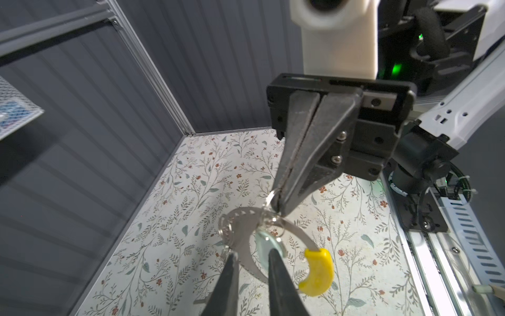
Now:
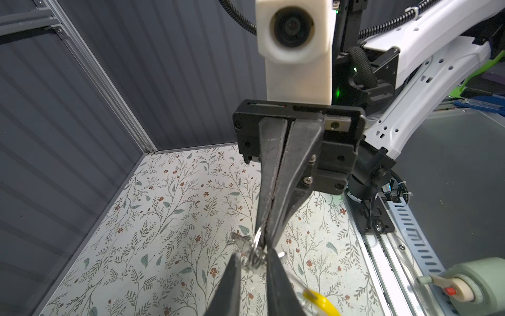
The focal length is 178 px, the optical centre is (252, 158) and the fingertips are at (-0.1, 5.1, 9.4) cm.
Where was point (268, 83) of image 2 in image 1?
[304, 55]
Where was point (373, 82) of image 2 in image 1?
[443, 51]
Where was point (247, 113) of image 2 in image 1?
[280, 86]
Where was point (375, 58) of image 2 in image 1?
[450, 20]
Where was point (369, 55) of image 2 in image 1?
[443, 17]
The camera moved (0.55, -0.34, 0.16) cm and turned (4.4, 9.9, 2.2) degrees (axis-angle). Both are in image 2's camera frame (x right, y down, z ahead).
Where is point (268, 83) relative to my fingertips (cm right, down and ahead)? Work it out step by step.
In image 1: (304, 55)
Lens distortion: small
Without the rotation = (304, 55) rotated by (-4.4, -9.9, -2.2) degrees = (267, 74)
Parallax in y = 74 - 83 = -9 px, too small to triangulate
Estimated depth ≈ 14.3 cm
Right of the camera ≈ 1.3 cm
Down from the camera ≈ -5.6 cm
Offset = (right, down, depth) - fingertips = (1.3, -5.6, 14.3) - (-0.1, 5.1, 9.4) = (1.4, -10.7, 4.9) cm
Between the fingers? no
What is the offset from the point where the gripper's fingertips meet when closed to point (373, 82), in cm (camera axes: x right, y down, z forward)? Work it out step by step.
In image 1: (443, 51)
Lens distortion: small
Without the rotation = (443, 51) rotated by (-4.4, -9.9, -2.2) degrees = (378, 77)
Parallax in x = 378 - 373 = 5 px, too small to triangulate
Estimated depth ≈ 19.6 cm
Right of the camera ≈ 13.3 cm
Down from the camera ≈ -7.8 cm
Offset = (right, down, depth) - fingertips = (13.3, -7.8, 19.6) - (-0.1, 5.1, 9.4) = (13.4, -12.9, 10.2) cm
Between the fingers? no
